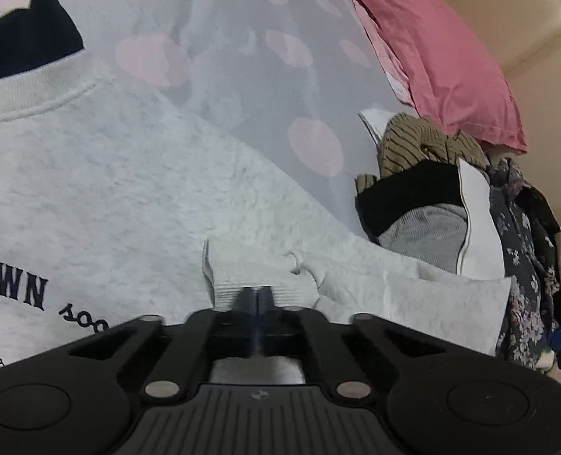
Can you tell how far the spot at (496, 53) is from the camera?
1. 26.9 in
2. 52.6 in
1
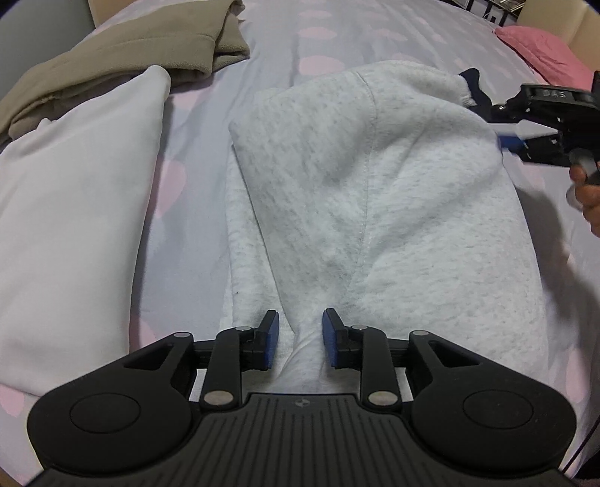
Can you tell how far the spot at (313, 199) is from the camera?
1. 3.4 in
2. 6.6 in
2
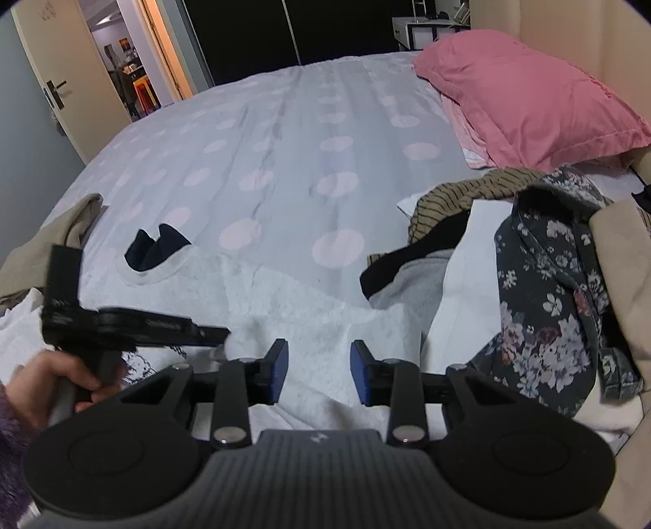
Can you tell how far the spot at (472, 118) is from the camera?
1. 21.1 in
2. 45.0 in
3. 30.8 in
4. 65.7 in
1
